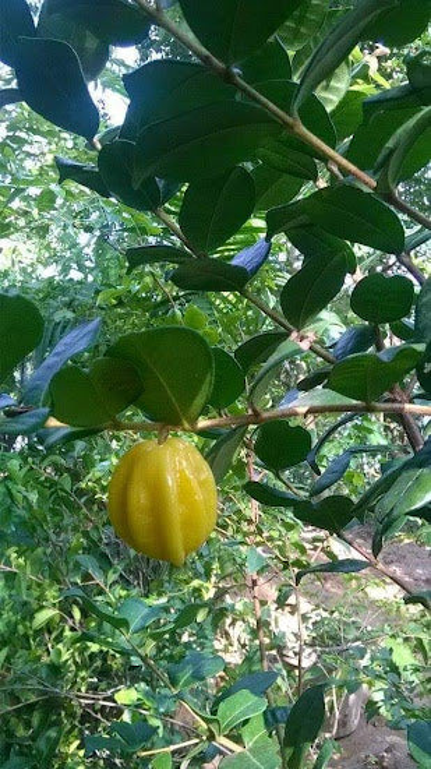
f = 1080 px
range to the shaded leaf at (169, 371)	14.9 in
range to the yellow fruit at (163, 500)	15.8 in
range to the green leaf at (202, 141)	15.0 in
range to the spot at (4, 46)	15.6 in
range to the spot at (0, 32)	15.6 in
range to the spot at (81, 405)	15.2 in
